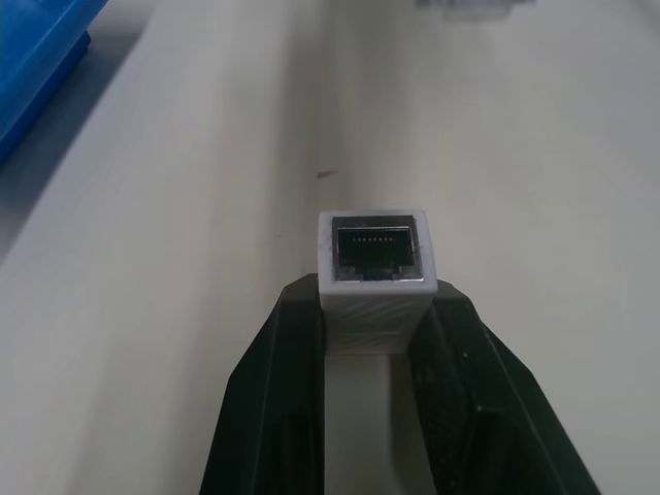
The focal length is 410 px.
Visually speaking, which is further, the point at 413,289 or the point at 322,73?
the point at 322,73

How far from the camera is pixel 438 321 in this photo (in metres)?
0.073

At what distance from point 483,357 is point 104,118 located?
166mm

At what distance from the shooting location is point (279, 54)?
179 millimetres

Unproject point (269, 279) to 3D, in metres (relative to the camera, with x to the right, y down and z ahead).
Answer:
(-0.017, 0.009, 0.115)

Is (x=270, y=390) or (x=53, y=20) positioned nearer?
(x=270, y=390)

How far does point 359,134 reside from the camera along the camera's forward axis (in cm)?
14.9

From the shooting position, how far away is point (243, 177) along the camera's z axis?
5.46 inches

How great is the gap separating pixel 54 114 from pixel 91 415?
0.426 ft

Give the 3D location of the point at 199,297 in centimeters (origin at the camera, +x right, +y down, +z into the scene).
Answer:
(-3.6, 1.3, 11.2)

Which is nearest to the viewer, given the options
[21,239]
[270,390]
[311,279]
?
[270,390]

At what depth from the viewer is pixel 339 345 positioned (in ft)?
0.296

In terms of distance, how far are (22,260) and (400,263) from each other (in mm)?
122

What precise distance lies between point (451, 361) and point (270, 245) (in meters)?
0.070

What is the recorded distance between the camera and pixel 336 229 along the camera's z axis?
7.8 cm

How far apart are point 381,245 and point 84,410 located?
82 millimetres

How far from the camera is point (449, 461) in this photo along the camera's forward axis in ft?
0.218

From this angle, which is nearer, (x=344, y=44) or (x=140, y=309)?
(x=140, y=309)

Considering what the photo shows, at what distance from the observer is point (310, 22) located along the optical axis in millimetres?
191

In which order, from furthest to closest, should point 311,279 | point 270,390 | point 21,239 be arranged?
1. point 21,239
2. point 311,279
3. point 270,390

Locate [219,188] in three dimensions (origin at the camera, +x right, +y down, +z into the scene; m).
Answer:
(-0.037, -0.021, 0.136)

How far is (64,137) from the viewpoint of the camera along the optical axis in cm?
15.7
